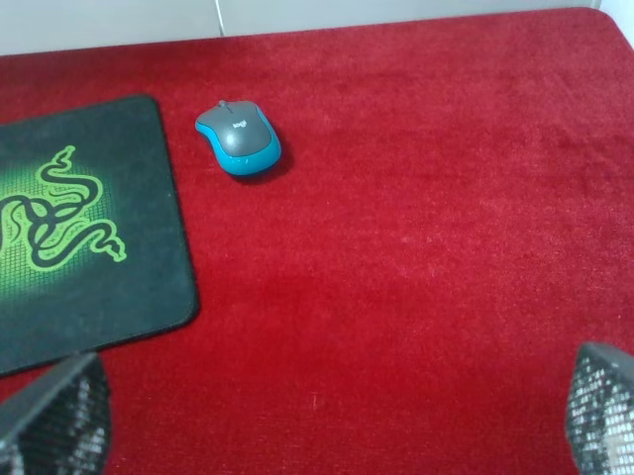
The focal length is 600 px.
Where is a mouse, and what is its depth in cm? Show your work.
Location: (238, 137)
Edges: (214, 155), (267, 120)
Span in the image = √((267 − 214)² + (155 − 120)²) = 64 px
Physical span ≈ 4.9 cm
Depth = focal length × physical span ÷ span in the image = 600 × 4.9 ÷ 64 = 45.9 cm
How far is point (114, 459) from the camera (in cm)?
34.5
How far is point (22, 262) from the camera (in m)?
0.430
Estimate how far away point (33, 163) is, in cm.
49.3
